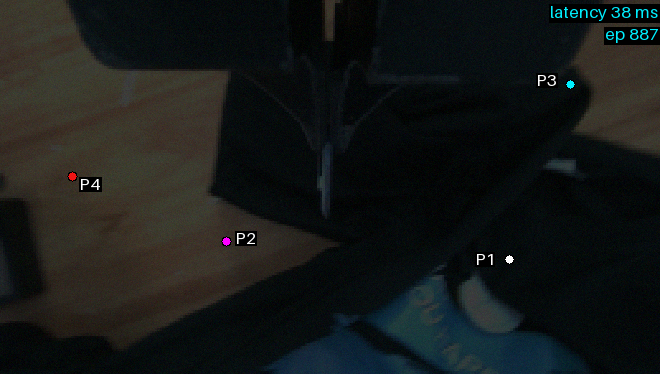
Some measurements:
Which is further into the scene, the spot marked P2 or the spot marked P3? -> spot marked P2
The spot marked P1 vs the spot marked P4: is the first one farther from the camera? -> no
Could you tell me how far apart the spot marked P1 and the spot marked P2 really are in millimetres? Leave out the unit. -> 179
